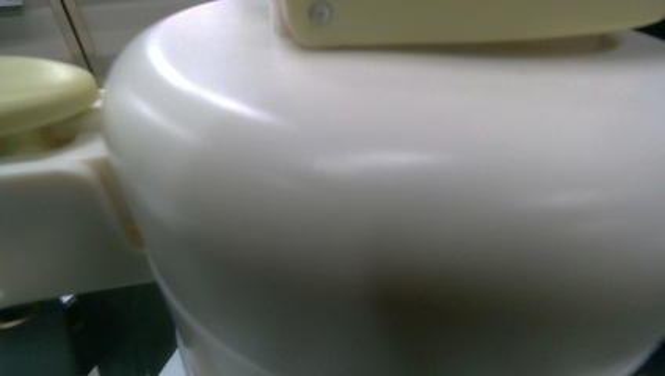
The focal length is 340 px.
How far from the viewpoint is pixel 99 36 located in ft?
3.630

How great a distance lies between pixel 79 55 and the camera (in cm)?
109.2

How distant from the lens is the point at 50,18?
3.300ft

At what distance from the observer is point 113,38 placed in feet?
3.723

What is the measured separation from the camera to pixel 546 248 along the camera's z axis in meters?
0.053

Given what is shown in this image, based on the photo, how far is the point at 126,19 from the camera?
113.4 cm

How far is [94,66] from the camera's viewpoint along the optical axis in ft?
3.725

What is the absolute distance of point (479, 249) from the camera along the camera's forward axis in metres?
0.054
